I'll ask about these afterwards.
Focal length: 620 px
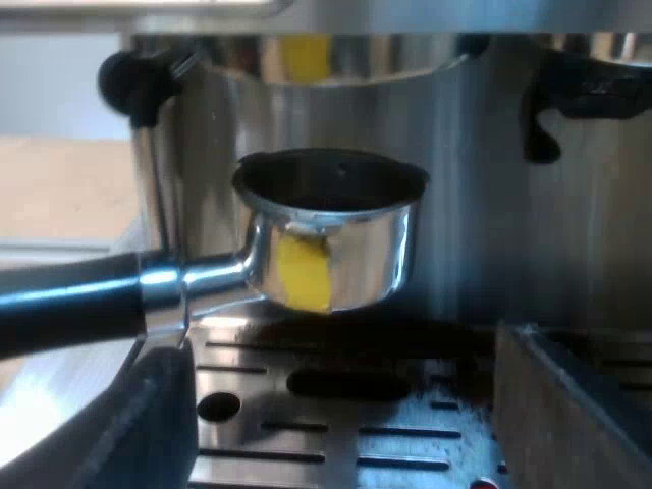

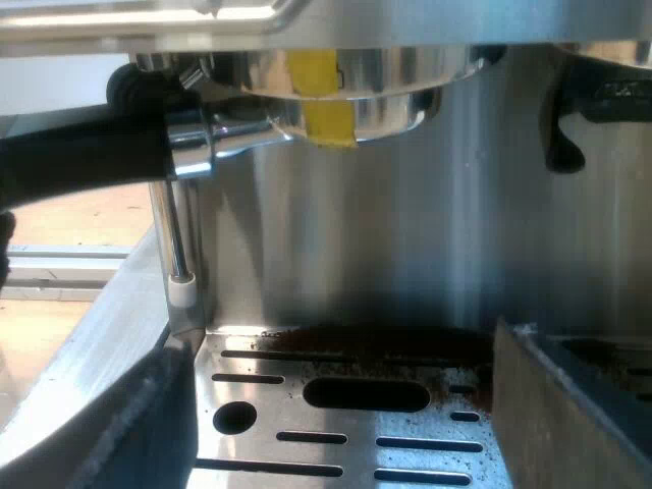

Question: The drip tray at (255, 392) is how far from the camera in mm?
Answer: 289 mm

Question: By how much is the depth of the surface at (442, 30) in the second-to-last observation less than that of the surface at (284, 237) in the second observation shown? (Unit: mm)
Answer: 156 mm

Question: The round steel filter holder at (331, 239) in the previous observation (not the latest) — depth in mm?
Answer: 180 mm

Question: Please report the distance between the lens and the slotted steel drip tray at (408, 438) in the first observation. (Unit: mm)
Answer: 261 mm

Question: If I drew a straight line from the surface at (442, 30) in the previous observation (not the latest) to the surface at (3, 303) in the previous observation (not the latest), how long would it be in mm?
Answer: 138 mm

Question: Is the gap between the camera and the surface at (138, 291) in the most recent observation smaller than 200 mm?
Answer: No

